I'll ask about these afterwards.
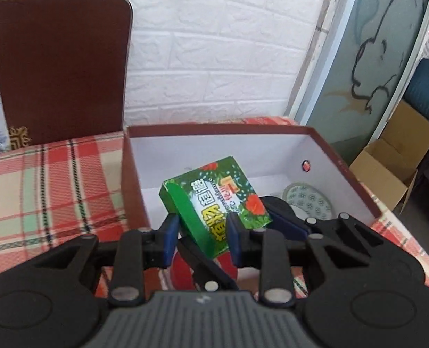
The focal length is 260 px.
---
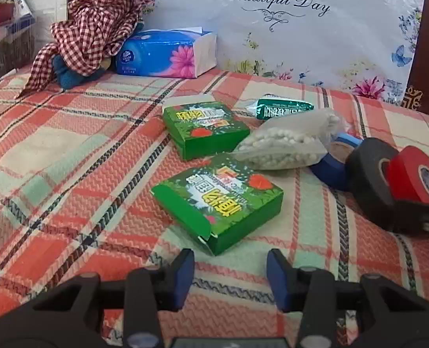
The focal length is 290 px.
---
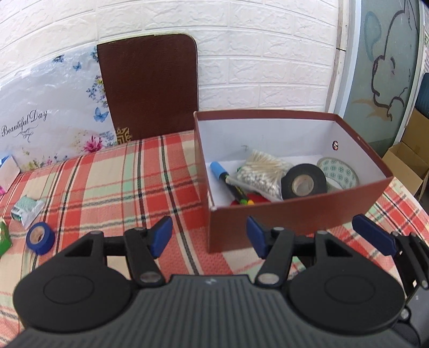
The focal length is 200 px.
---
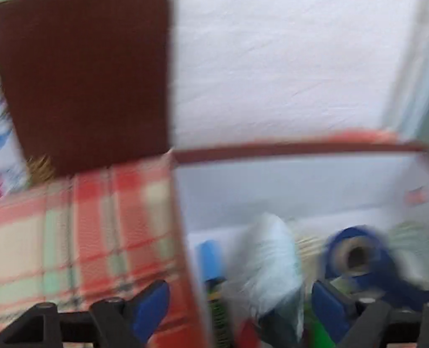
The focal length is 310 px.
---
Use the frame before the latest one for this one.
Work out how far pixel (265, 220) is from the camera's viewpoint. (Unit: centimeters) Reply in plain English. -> Pixel (265, 220) sits about 19.5cm away.
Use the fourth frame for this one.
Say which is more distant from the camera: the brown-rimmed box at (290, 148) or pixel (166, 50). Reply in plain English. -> It's pixel (166, 50).
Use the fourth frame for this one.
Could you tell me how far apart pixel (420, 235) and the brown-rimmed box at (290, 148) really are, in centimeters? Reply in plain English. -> Estimated: 18.2cm.
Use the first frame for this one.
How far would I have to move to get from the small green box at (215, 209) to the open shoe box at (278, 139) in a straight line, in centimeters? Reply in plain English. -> They're about 24.8cm apart.
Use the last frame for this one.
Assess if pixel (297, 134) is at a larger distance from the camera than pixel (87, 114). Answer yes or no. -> yes
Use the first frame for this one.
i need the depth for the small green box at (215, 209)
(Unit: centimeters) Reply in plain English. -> It's 15.5cm away.
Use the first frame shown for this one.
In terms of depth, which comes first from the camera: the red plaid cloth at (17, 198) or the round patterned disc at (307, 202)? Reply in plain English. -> The red plaid cloth is nearer the lens.
